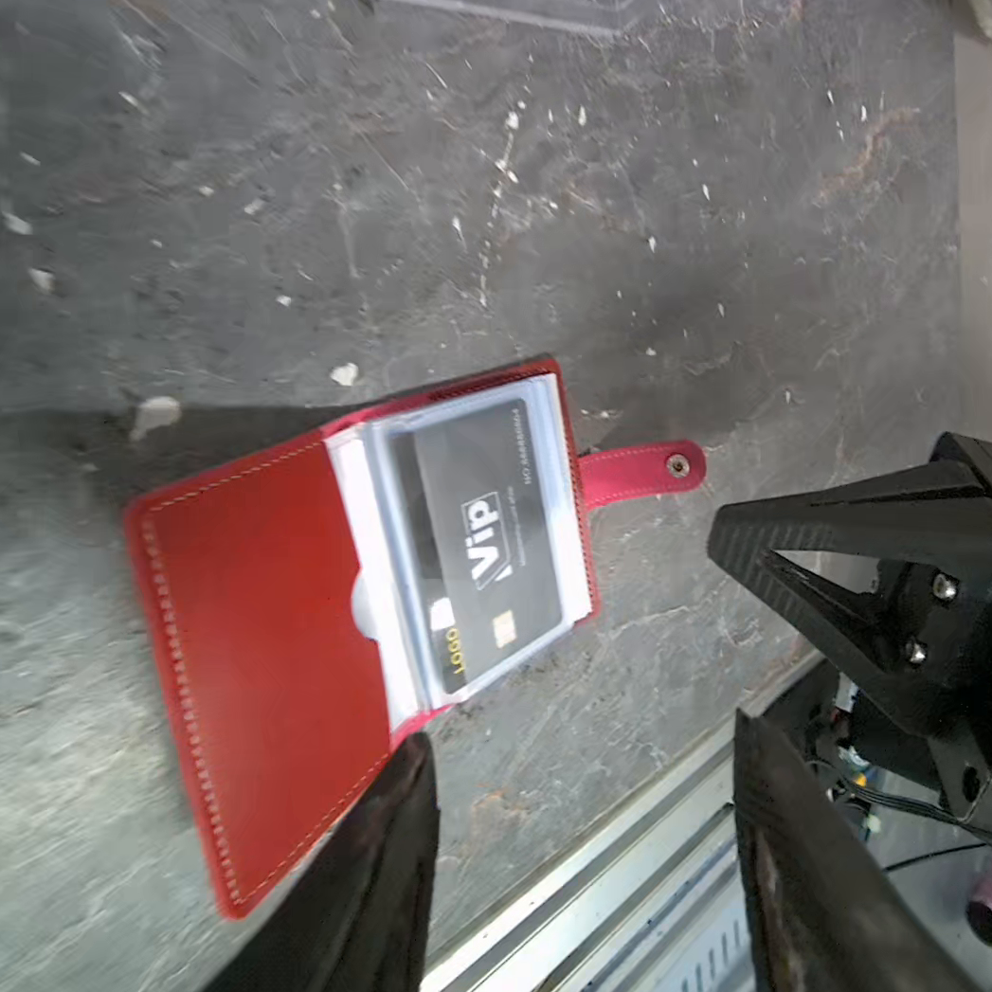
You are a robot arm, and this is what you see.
* **TCP to the black credit card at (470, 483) along tool axis:** 13 cm.
* **required lateral move for the black credit card:** Left.
